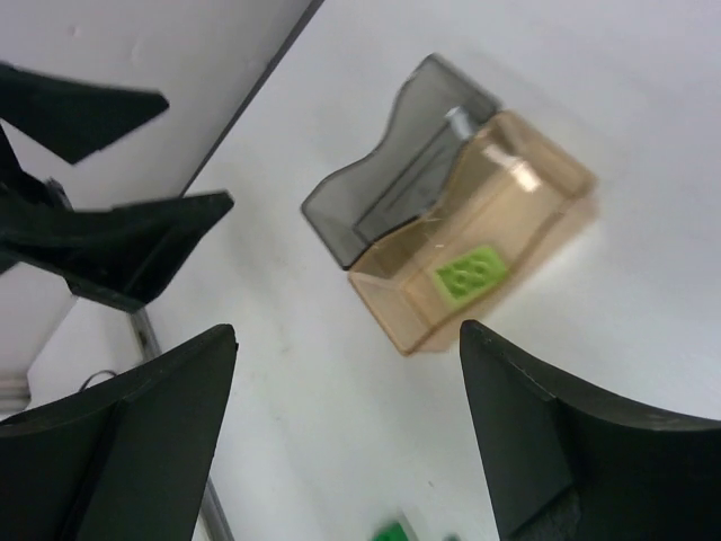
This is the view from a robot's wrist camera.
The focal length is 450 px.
Is point (518,168) nearer to the camera than point (243,304), or the other way round?
A. point (243,304)
B. point (518,168)
B
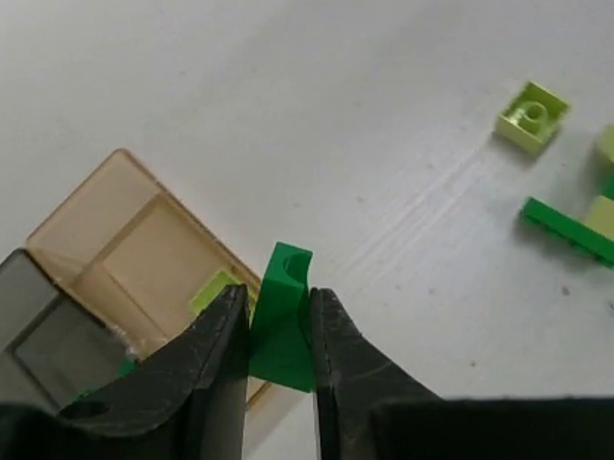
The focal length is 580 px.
Is point (282,312) nearer to the camera than point (113,126), or the other way round?
A. point (113,126)
B. point (282,312)
B
